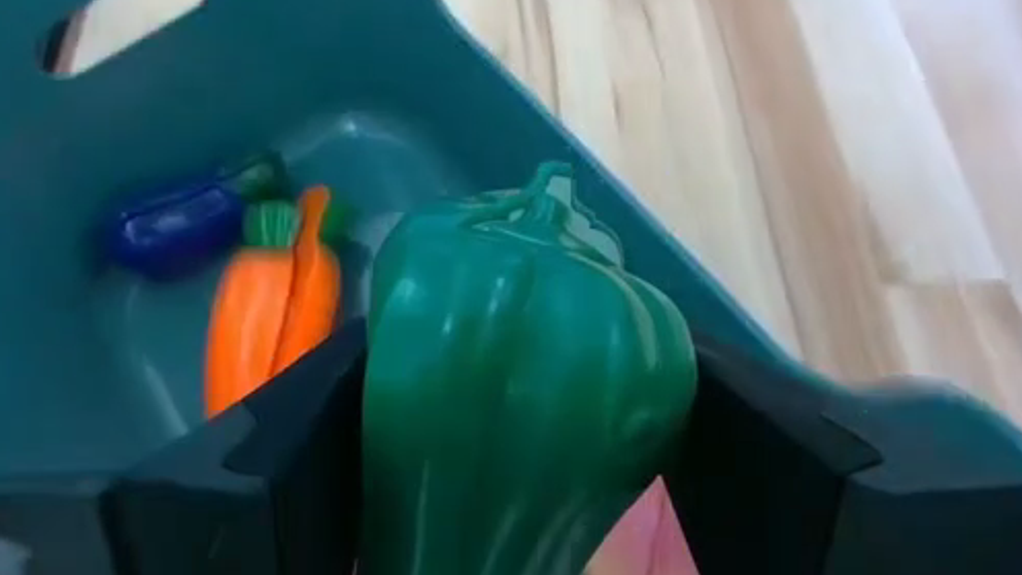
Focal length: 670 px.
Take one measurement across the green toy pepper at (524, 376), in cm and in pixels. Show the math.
Actual size ≈ 4.0 cm
Opposite edges: (365, 376), (697, 376)
Apparent size = 697 - 365 = 332 px
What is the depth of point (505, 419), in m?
0.072
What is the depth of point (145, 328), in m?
0.261
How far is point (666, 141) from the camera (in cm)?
28.3
